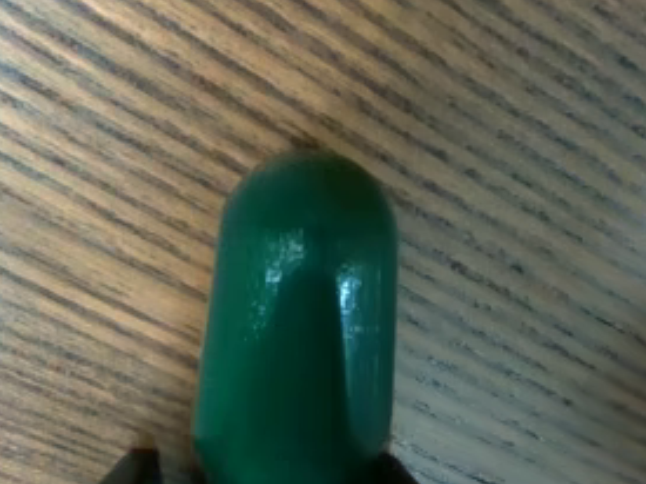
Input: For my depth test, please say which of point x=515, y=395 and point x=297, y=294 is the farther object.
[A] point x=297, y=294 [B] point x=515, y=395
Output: B
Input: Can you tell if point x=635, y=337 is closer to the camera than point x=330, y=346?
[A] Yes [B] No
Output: B
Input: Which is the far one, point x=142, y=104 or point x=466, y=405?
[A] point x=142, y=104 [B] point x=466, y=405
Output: B
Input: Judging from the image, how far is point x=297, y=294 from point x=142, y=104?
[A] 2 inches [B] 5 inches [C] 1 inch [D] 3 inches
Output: C
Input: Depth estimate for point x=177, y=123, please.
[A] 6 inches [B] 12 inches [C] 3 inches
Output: C
